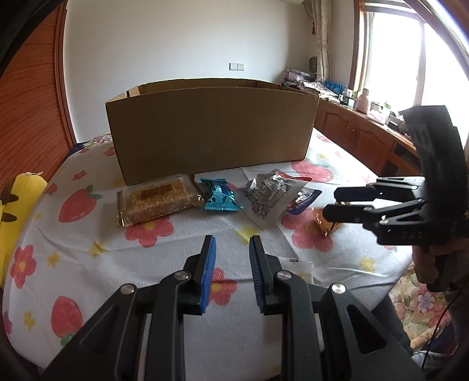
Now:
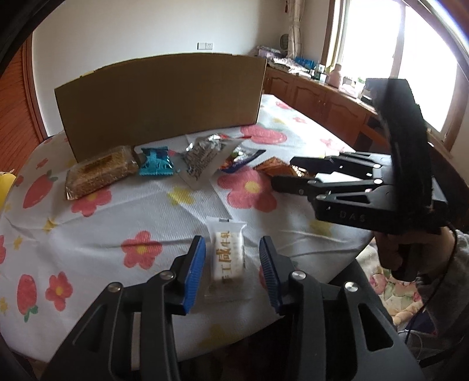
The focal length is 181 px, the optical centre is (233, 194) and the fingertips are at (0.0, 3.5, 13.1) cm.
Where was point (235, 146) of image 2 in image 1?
[300, 189]
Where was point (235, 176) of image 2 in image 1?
[297, 217]
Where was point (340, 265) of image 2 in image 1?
[379, 296]
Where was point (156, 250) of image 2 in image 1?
[231, 287]
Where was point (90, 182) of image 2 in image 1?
[149, 211]
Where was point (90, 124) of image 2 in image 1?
[144, 146]
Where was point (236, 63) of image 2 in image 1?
[290, 99]
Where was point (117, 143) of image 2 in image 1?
[174, 170]
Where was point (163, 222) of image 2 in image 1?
[235, 260]
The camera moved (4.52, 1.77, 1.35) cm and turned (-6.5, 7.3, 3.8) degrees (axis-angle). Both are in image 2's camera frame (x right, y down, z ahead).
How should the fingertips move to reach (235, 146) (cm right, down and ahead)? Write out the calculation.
Match in image 1: (300, 189)
Lens distortion: too large to triangulate
Depth ≈ 18.3 cm
Right of the camera = (x - centre x) · depth / focal length = (235 - 233) · 18.3 / 181 = 0.2 cm
Down from the camera = (y - centre y) · depth / focal length = (146 - 194) · 18.3 / 181 = -4.9 cm
From the fingertips = (right, down, depth) - fingertips = (0.2, -4.9, 18.3) - (0.0, 3.5, 13.1) = (0.2, -8.4, 5.2) cm
Between the fingers? no
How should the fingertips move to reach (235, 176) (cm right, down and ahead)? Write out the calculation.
Match in image 1: (297, 217)
Lens distortion: too large to triangulate
Depth ≈ 19.5 cm
Right of the camera = (x - centre x) · depth / focal length = (235 - 233) · 19.5 / 181 = 0.2 cm
Down from the camera = (y - centre y) · depth / focal length = (176 - 194) · 19.5 / 181 = -1.9 cm
From the fingertips = (right, down, depth) - fingertips = (0.2, -1.9, 19.5) - (0.0, 3.5, 13.1) = (0.2, -5.4, 6.4) cm
Between the fingers? no
